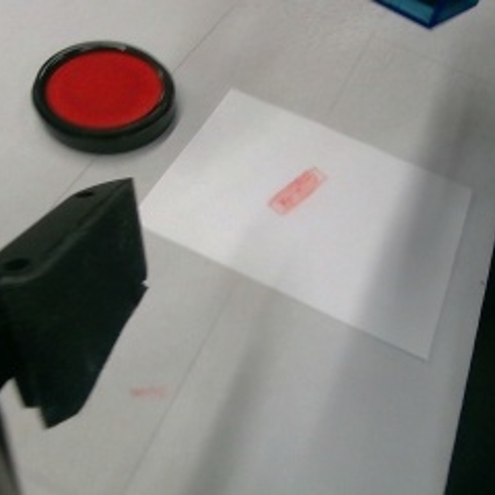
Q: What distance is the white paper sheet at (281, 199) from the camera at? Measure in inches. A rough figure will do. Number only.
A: 9
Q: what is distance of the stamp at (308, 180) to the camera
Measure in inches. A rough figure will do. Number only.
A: 9
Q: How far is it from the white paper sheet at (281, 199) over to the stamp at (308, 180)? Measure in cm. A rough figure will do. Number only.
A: 2
